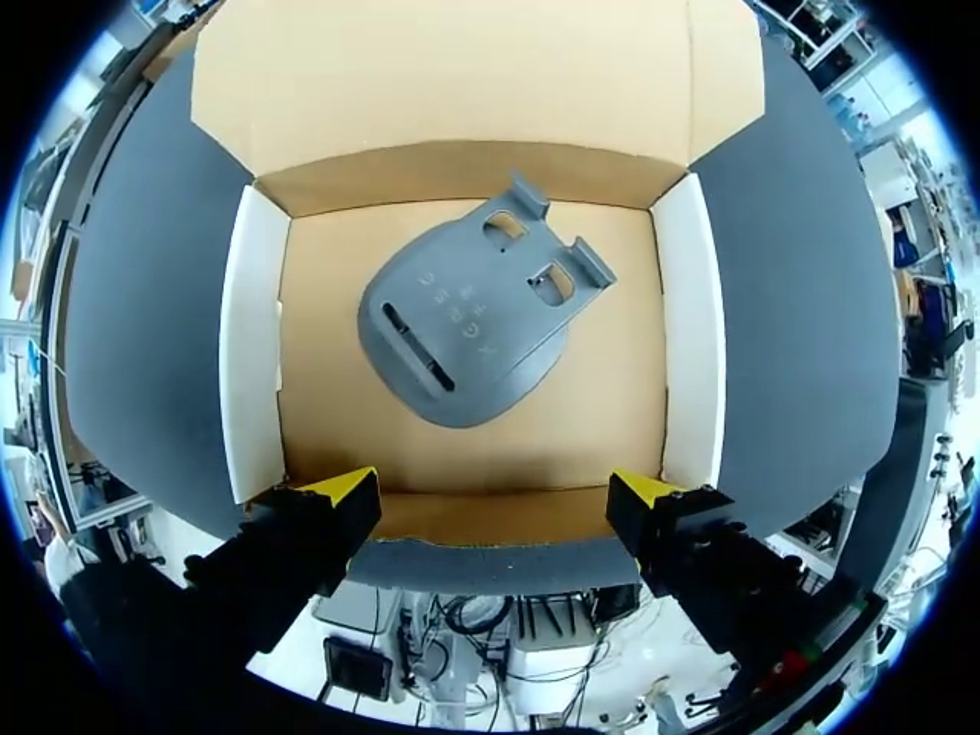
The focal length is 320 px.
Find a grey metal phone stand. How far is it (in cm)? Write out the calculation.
Position in the image: (475, 313)
Endpoints: (391, 391), (554, 234)
Size in pixels = sqrt((554 - 391)**2 + (391 - 234)**2) = 226 px
Physical size ~ 8.9 cm
Distance = focal length * physical size / size in pixels = 320 * 8.9 / 226 = 12.6 cm
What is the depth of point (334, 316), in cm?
13.4
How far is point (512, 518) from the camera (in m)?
0.118
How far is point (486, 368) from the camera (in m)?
0.117
